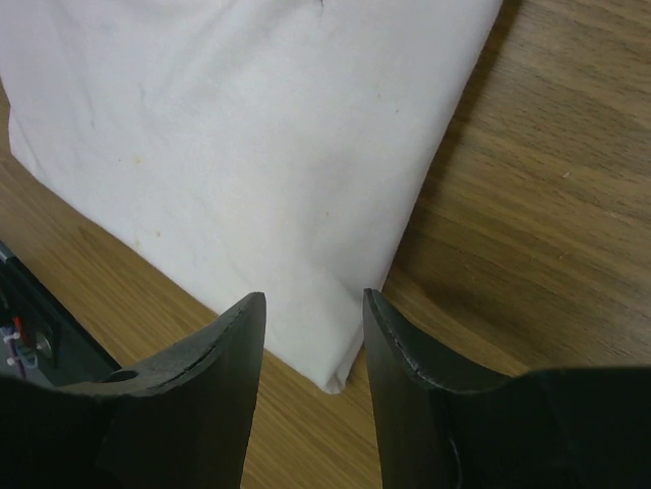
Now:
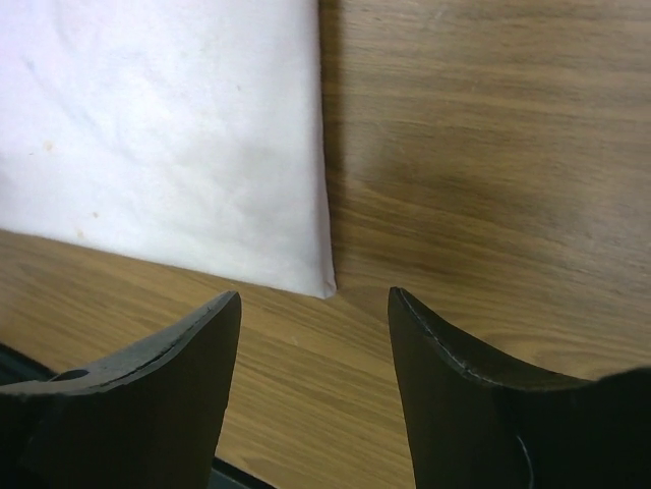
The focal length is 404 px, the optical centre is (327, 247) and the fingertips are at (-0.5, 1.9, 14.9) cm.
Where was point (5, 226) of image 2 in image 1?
[74, 204]
